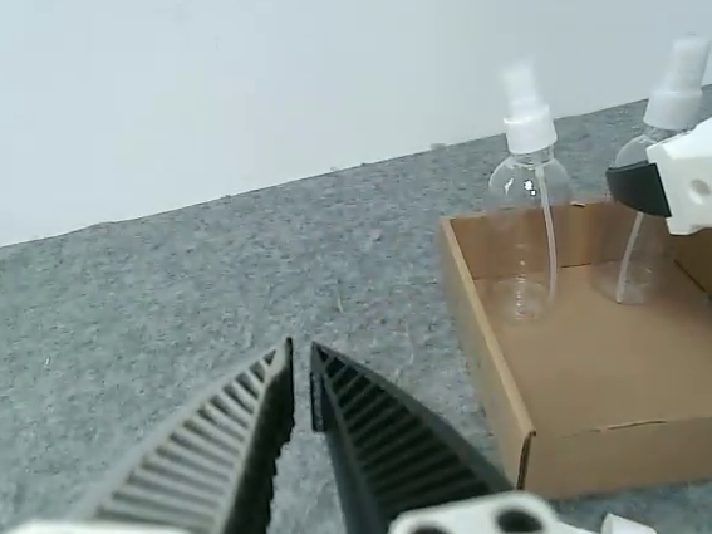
Along the camera's viewing axis, the spot at pixel (121, 401) is 32 cm out.
The estimated depth of the spot at pixel (479, 437) from the camera is 28 cm.
The photo places the spot at pixel (388, 308) at a depth of 36 cm.
From the camera's viewpoint, the farther of the spot at pixel (44, 16) and the spot at pixel (384, 166) is the spot at pixel (384, 166).
The spot at pixel (33, 113) lies at roughly 42 cm from the camera.
The camera depth at the spot at pixel (566, 280) is 36 cm.
